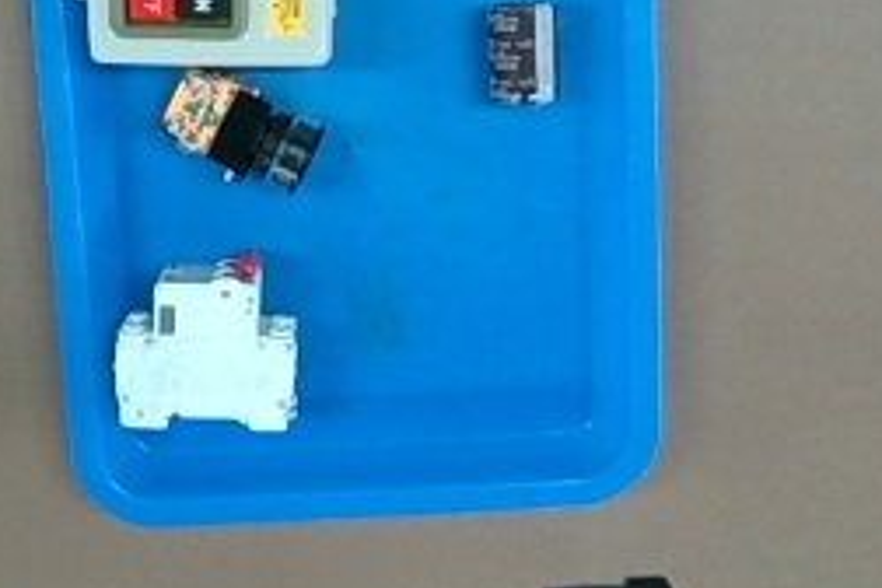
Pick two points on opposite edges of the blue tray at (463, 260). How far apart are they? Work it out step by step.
Actual span: about 26.2 cm
Edges: (46, 152), (655, 121)
Span in the image = sqrt((655 - 46)^2 + (152 - 121)^2) = 610 px
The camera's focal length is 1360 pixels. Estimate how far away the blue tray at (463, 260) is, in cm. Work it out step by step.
Depth = focal length * actual span / span in the image = 1360 * 26.2 / 610 = 58.4 cm
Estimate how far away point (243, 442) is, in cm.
63.1
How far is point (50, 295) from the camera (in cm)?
62.8
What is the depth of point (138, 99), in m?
0.609
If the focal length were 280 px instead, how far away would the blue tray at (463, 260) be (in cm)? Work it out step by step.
Depth = focal length * actual span / span in the image = 280 * 26.2 / 610 = 12.0 cm
